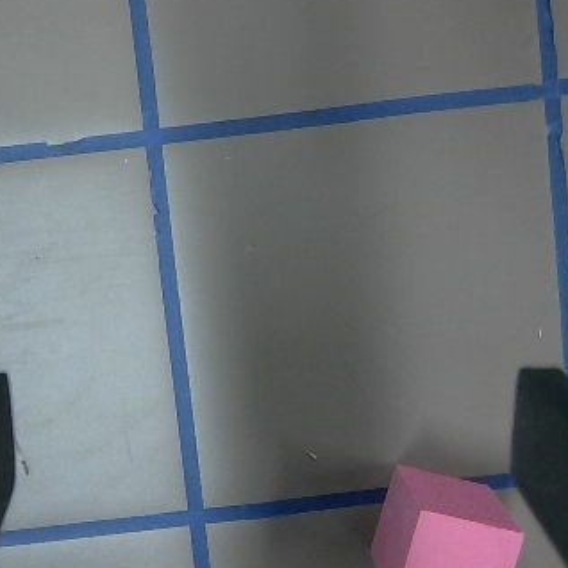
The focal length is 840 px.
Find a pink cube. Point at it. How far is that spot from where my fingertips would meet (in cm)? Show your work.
Where the fingertips would meet: at (262, 387), depth: about 15.9 cm
Pink cube: at (447, 540), depth: about 45.3 cm
Forward = object depth - fingertip depth = 45.3 - 15.9 = 29.4 cm
Right of the fingertips: about 12.2 cm
Down from the fingertips: about 15.4 cm
Distance = sqrt(forward^2 + right^2 + down^2) = sqrt(29.4^2 + 12.2^2 + 15.4^2) = 35.4 cm
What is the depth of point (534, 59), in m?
0.49
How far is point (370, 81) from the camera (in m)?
0.49
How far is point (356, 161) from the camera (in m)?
0.50
